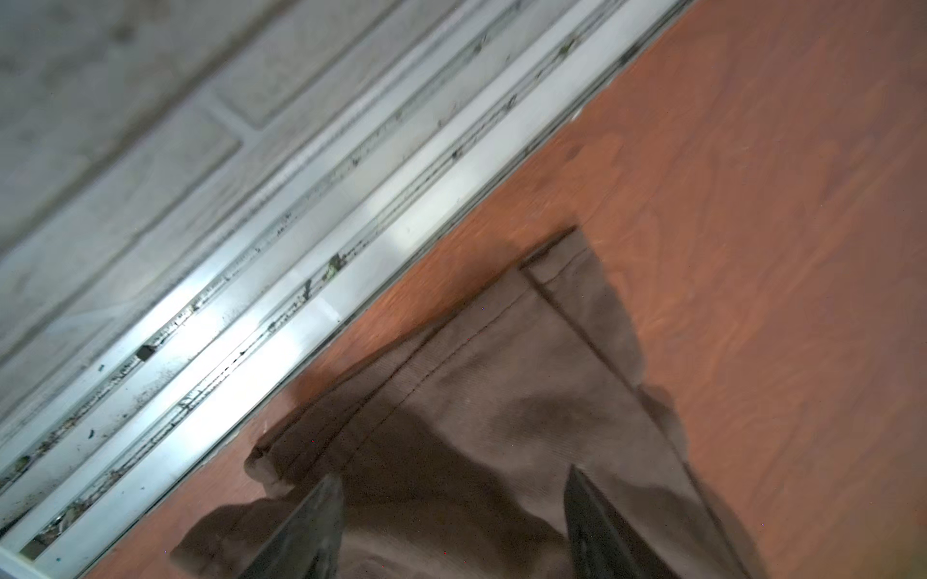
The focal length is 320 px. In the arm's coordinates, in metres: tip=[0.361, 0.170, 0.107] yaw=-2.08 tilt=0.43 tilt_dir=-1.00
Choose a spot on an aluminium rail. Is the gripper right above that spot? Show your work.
Aluminium rail: pixel (280, 300)
Going straight down, the gripper lands at: (418, 384)
Error right in the picture ≈ -0.075 m
Error up in the picture ≈ 0.043 m
Picture right, in the arm's axes = (cos(yaw), sin(yaw)) = (cos(-2.08), sin(-2.08)) = (-0.487, -0.873)
Picture up, in the arm's axes = (-sin(yaw), cos(yaw)) = (0.873, -0.487)
Move = error right · picture right + error up · picture up = -0.075 · (-0.487, -0.873) + 0.043 · (0.873, -0.487) = (0.074, 0.045) m
Target = tip + move = (0.361, 0.170) + (0.074, 0.045) = (0.435, 0.215) m
Length of the move = √(0.074² + 0.045²) = 0.087 m
Lined up (within 0.02 m)? 0.087 ≥ 0.02, so no
